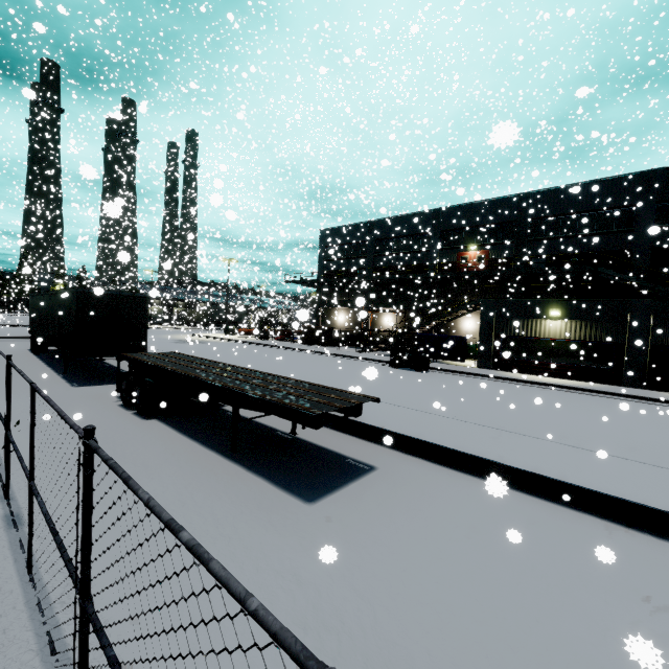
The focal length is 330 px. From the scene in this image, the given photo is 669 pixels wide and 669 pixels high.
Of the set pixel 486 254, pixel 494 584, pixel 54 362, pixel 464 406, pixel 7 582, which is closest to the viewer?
pixel 7 582

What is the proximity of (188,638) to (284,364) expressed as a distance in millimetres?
19279

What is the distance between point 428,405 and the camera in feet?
42.7

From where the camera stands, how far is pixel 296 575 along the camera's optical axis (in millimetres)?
4047

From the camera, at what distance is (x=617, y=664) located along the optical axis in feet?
11.0

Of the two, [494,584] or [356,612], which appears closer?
[356,612]

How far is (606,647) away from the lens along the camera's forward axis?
3514 millimetres

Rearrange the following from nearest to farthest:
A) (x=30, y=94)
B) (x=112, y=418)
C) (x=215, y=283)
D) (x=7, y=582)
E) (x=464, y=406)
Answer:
1. (x=7, y=582)
2. (x=30, y=94)
3. (x=112, y=418)
4. (x=464, y=406)
5. (x=215, y=283)

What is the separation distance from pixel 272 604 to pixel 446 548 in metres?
2.73

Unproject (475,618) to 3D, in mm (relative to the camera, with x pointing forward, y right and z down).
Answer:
(3773, 1586, 3202)

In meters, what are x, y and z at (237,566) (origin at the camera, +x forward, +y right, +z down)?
(4.04, -1.17, 2.80)

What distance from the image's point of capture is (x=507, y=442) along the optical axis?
27.4 feet

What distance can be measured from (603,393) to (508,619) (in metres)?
17.6

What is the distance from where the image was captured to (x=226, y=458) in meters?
7.62

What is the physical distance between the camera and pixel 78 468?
216cm

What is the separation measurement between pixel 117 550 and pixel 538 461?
7.75 m

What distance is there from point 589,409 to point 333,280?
29.3 meters

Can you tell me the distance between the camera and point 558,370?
21.1 meters

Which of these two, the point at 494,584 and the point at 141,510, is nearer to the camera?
the point at 494,584

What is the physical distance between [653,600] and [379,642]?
361 centimetres

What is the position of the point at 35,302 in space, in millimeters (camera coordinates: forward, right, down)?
(21750, -19473, -2073)

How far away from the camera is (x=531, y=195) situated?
29125 mm

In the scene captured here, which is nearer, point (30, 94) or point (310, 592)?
point (310, 592)
